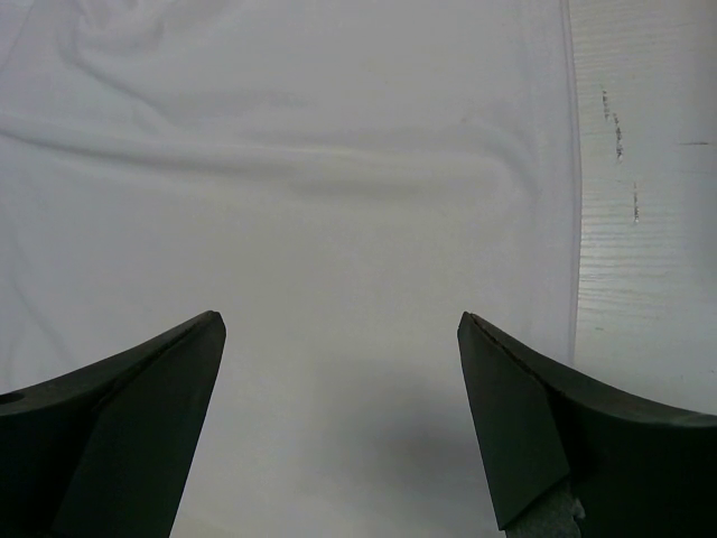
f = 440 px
Based on this photo, what's the distance between the surface at (177,295) and the surface at (473,304) in meters?

0.200 metres

Based on this photo, what's the distance between the surface at (697,379) and the surface at (111,333) in meters?

0.360 metres

Based on this photo, what's the distance between the surface at (543,344) and the surface at (148,373) in meters?

0.186 metres

How far does the surface at (543,344) lie from the point of view of this shot in meters?

0.219 metres

Give me the depth of the surface at (177,295). (in meters)

0.305 metres

